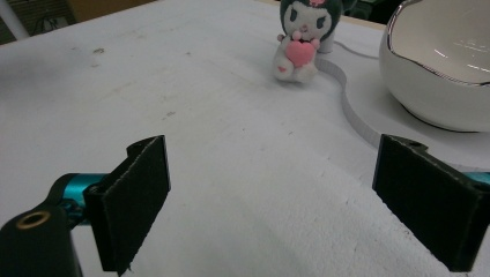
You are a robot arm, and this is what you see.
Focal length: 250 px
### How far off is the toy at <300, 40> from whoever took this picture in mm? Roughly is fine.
About 258 mm

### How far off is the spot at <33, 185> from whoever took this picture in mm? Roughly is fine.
About 205 mm

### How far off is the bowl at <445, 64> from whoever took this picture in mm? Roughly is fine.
About 230 mm

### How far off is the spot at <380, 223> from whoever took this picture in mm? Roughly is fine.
About 163 mm

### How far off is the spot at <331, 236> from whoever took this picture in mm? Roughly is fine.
About 159 mm

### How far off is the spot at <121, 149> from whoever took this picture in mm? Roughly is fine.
About 230 mm

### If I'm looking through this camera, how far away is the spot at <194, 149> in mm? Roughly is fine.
About 224 mm

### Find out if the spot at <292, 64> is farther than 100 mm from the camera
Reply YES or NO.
YES

